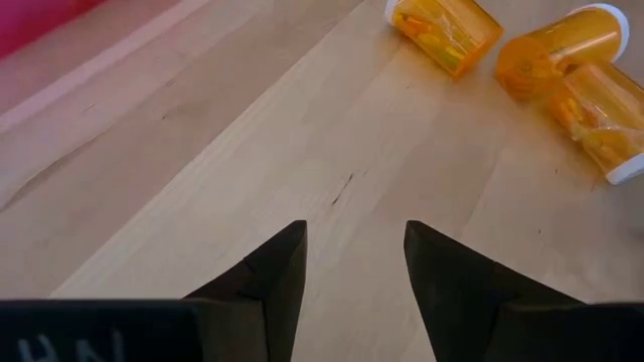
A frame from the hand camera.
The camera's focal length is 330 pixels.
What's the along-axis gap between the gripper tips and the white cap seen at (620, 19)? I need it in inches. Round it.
About 5 inches.

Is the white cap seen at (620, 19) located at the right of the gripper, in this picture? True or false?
True.

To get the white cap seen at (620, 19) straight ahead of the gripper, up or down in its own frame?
Up.

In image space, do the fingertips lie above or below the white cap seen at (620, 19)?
Below.

